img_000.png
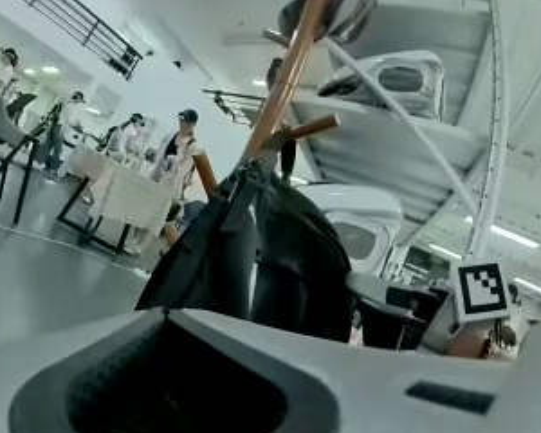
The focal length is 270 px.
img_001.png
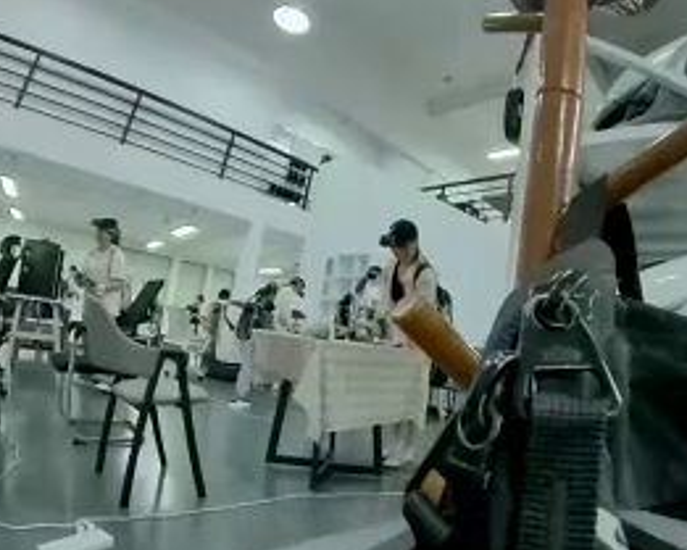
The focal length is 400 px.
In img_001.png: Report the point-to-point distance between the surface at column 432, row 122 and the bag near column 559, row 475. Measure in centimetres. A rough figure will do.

about 632 cm

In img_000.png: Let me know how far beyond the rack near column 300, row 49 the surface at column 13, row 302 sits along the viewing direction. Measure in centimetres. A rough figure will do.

about 39 cm

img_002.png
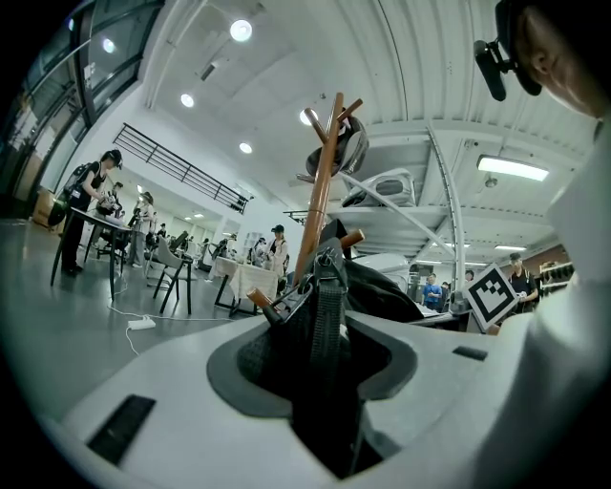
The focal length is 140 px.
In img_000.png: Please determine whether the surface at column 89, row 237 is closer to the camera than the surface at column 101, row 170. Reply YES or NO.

NO

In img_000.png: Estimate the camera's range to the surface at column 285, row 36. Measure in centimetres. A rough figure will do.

about 42 cm

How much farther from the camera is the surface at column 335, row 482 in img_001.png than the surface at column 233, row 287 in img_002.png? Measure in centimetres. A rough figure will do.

47 cm

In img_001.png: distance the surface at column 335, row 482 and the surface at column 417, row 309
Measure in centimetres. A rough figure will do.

about 213 cm

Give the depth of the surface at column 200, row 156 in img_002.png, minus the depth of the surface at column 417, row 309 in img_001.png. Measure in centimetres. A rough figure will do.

391 cm

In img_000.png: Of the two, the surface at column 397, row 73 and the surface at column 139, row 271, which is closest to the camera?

the surface at column 397, row 73

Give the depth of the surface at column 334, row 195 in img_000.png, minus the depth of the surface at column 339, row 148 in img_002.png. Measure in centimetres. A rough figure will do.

46 cm

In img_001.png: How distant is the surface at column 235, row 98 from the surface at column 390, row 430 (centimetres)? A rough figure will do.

about 536 cm

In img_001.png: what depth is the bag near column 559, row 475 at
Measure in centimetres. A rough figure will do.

about 7 cm

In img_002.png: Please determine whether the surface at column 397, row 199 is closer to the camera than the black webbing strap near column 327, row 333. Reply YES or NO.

NO

